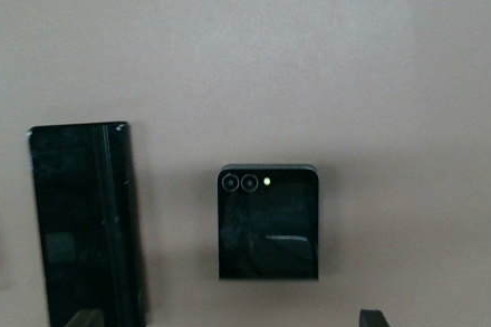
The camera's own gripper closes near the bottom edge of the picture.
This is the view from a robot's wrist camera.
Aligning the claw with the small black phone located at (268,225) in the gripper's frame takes 1.7cm to the right and 0.2cm up.
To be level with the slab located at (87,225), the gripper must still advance 14.7cm.
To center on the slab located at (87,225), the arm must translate left.
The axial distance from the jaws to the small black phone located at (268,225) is 13.8cm.
